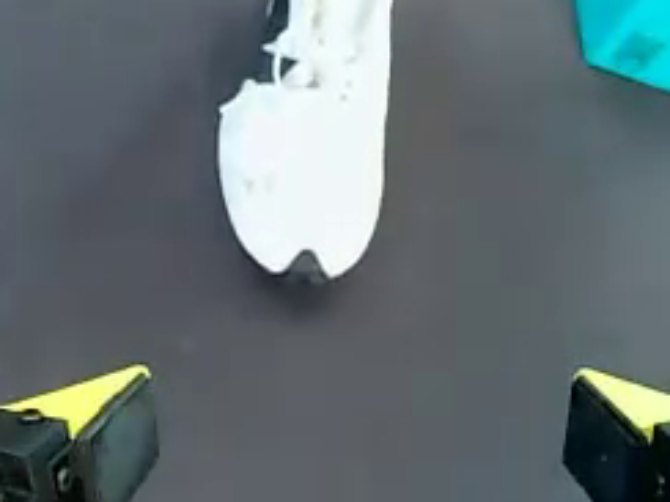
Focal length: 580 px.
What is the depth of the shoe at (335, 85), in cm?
36.7
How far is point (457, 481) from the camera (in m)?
0.32
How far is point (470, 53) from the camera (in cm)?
49.5
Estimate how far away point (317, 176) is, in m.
0.33
